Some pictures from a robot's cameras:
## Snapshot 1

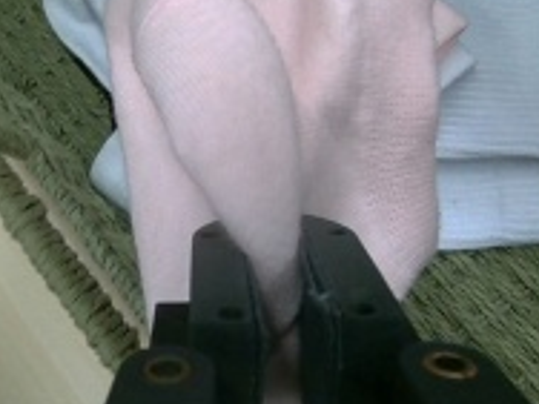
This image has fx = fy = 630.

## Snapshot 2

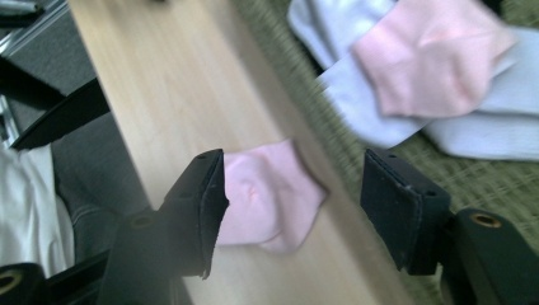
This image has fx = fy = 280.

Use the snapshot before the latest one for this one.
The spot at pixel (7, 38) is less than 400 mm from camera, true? yep
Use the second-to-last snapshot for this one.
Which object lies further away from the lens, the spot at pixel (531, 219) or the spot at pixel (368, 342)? The spot at pixel (531, 219) sits farther back.
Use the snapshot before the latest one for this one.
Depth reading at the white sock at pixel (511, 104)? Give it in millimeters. Depth: 236 mm.
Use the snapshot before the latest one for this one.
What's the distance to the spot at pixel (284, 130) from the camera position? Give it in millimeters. Maybe 95 mm.
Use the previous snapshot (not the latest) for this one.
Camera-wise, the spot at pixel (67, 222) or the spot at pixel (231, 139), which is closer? It looks like the spot at pixel (231, 139) is nearer.
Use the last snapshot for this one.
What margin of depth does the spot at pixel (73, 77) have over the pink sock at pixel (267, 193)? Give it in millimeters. Around 904 mm, I think.
